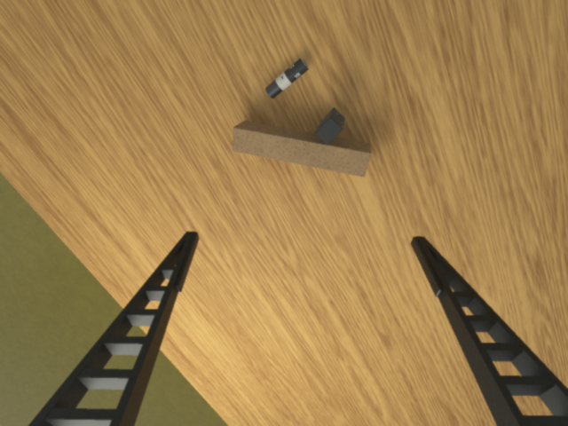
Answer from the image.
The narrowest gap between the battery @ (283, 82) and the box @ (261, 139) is 3.1 cm.
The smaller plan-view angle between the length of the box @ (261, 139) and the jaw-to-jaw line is 6 deg.
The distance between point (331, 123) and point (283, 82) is 8.0 cm.
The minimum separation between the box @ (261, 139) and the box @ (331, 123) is 0.5 cm.
